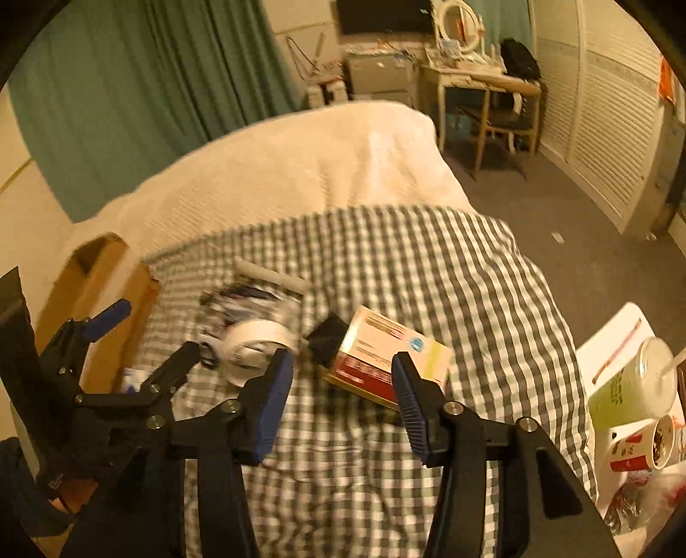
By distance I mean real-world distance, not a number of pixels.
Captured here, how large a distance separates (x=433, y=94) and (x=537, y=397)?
204.1 centimetres

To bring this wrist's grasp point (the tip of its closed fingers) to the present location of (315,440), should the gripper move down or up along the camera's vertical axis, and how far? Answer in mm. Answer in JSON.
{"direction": "down", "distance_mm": 113}

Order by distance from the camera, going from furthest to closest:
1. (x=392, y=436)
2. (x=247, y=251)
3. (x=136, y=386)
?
(x=247, y=251), (x=136, y=386), (x=392, y=436)

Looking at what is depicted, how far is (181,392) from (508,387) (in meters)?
0.379

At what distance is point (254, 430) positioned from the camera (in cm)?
6.8

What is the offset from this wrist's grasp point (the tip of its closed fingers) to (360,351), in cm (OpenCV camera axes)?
(1.4, 1.6, 8.8)

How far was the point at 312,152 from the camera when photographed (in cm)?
48.0

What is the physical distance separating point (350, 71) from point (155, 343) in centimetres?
186.1

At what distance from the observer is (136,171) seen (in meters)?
1.157

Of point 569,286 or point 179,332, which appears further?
point 569,286

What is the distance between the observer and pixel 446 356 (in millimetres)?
233

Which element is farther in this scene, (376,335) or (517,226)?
(517,226)

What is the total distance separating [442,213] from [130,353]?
0.523 m

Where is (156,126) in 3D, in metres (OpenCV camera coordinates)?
(-1.358, -1.175, 1.291)

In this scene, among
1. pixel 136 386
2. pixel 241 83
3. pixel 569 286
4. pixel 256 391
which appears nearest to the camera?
pixel 256 391

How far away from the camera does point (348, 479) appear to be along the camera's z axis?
204 millimetres

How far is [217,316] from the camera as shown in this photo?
318 mm

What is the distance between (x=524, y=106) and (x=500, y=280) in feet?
7.153

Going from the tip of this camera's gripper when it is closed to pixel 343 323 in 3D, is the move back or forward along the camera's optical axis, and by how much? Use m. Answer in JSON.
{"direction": "forward", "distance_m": 0.140}

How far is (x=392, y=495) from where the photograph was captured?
0.183 metres

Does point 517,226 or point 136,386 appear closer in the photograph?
point 136,386

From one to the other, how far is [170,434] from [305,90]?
232.4cm

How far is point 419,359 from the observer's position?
22.5 cm

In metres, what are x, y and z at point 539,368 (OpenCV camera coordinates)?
(0.192, 0.078, 0.197)

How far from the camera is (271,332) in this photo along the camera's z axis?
248 millimetres

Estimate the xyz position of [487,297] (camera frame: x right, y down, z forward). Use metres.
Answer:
(0.157, 0.010, 0.259)

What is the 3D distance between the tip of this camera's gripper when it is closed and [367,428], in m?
0.142
